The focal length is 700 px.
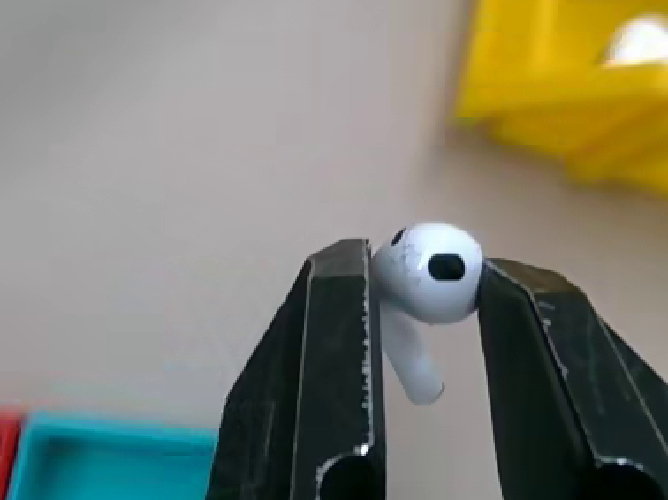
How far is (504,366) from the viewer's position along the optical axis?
0.273 feet

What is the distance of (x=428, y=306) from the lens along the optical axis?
0.10m

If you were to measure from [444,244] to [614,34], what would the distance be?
18.5cm

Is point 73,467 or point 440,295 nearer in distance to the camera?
point 440,295

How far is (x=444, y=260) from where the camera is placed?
99 mm

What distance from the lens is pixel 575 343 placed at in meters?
0.07

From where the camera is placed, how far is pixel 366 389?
0.06 m

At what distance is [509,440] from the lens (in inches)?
3.07

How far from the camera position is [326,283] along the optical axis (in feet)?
0.27

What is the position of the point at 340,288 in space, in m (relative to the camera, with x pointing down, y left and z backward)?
(0.004, -0.001, -0.080)

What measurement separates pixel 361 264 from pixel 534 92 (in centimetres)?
12.3

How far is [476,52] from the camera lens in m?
0.20

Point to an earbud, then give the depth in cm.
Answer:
[425,281], 9.7 cm

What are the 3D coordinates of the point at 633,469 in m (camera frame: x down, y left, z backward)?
(0.019, -0.026, -0.059)

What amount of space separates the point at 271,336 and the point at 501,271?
3.4 cm
